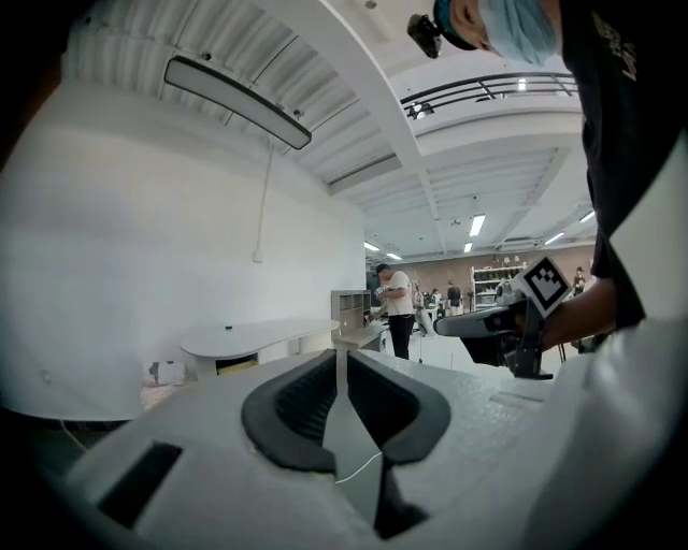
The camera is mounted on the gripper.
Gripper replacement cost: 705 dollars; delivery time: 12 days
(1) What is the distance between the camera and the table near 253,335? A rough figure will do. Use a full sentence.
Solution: The table near 253,335 lies at roughly 0.9 m from the camera.
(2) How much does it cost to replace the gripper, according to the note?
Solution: 705 dollars
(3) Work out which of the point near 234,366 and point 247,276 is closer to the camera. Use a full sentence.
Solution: Checking the point near 234,366 against point 247,276, the one with less depth is the point near 234,366.
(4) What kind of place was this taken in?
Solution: A large indoor workspace
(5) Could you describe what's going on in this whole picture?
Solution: A wide fisheye view shows a bright indoor space with white walls and long ceiling lights, with black gripper fingers in the foreground. Someone in a dark shirt and a mask leans in from the right, near a handheld device with a black-and-white square marker. Farther back, a person in a white top and dark trousers stands by some furniture, with more people and shelves beyond.
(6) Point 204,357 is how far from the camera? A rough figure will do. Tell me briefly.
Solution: Point 204,357 lies at roughly 0.6 m from the camera.
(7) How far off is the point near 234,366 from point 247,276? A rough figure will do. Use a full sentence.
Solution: The real-world distance between point 247,276 and the point near 234,366 is approximately 0.8 m.
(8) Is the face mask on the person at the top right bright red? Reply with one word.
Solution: No
